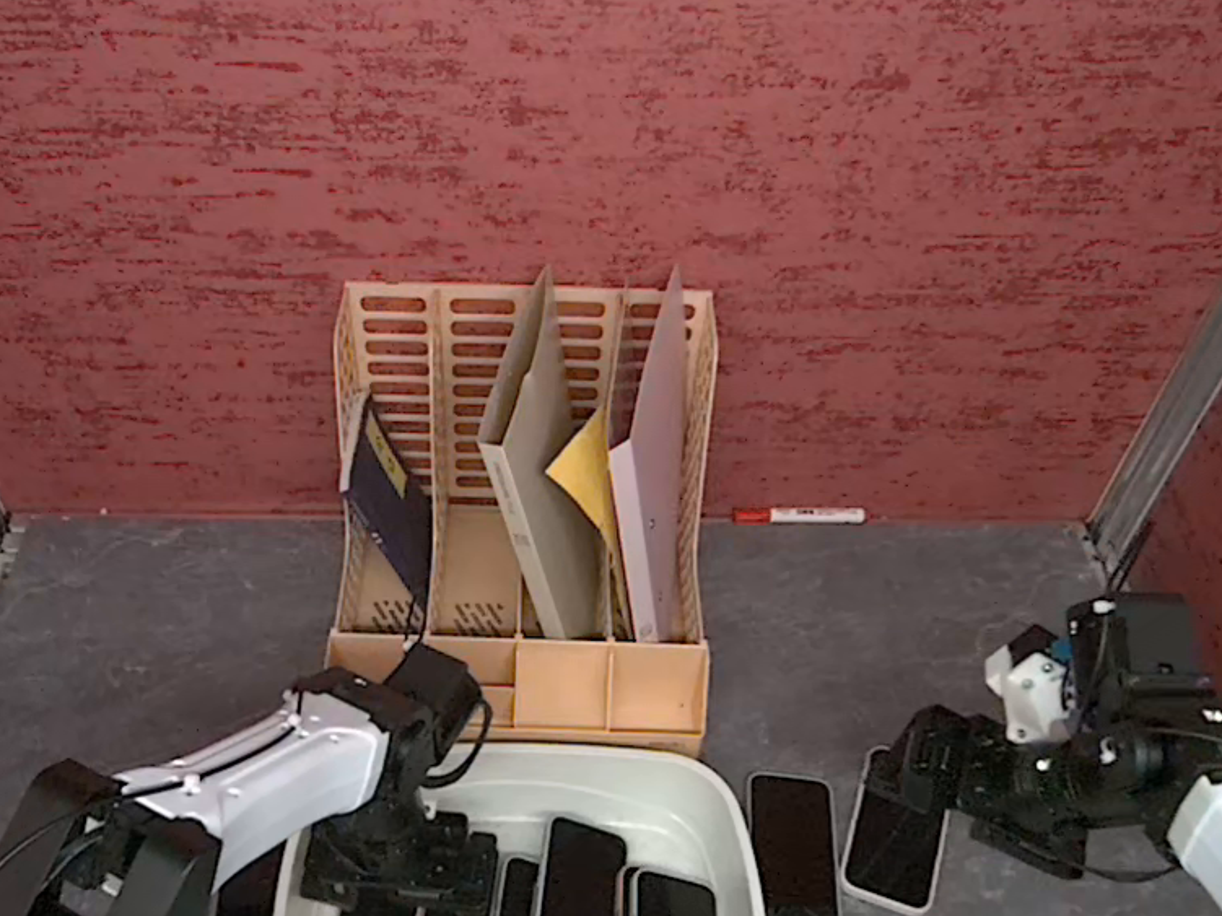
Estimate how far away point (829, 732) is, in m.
1.073
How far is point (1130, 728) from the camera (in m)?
0.593
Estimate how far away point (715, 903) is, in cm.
94.3
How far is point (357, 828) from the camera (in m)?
0.793
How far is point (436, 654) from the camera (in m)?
0.818
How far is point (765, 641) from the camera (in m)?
1.141
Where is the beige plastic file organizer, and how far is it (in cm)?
(529, 679), 104.3 cm
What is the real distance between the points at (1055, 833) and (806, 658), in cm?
44.4
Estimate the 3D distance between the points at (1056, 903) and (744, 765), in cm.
27.6
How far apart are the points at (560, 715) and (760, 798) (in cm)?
18.7
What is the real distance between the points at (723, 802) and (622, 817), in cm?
10.1
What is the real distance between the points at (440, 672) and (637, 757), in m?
0.225
